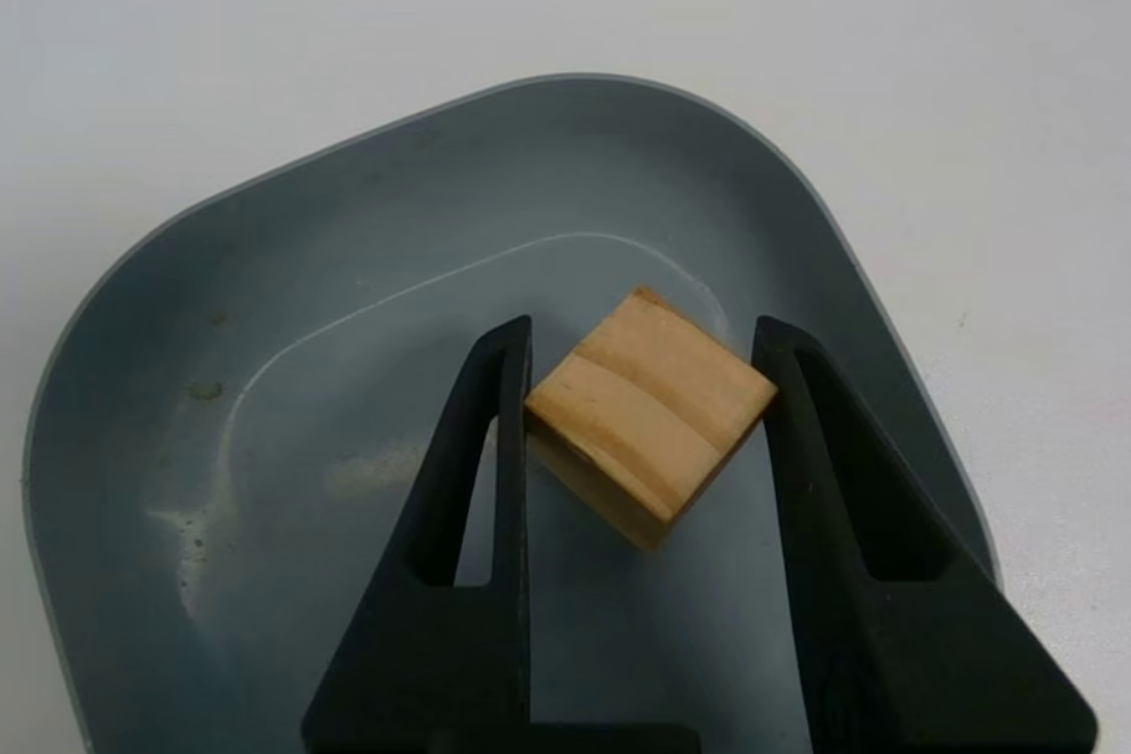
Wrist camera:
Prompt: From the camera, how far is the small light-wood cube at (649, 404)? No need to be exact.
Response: 11 centimeters

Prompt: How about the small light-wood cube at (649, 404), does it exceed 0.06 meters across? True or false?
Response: false

